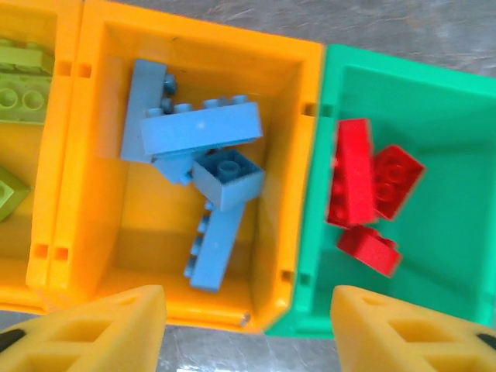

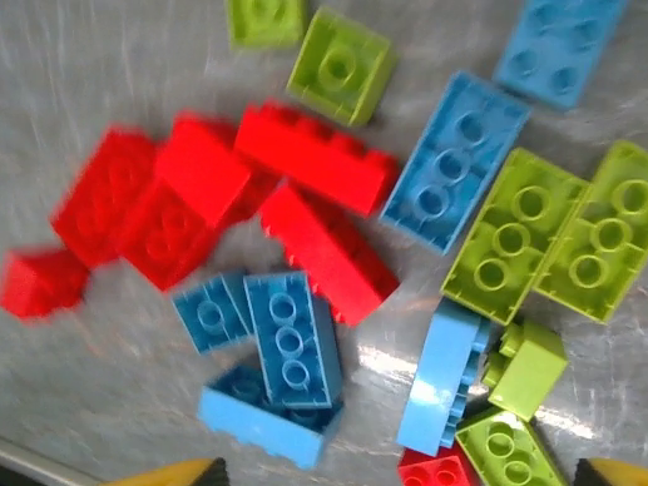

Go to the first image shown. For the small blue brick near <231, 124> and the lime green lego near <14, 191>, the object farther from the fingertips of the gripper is the lime green lego.
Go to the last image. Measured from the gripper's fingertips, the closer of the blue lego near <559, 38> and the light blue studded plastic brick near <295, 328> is the light blue studded plastic brick.
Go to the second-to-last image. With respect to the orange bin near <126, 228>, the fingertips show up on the right side of the frame.
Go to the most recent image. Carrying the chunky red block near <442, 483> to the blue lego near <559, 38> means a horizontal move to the right in the frame.
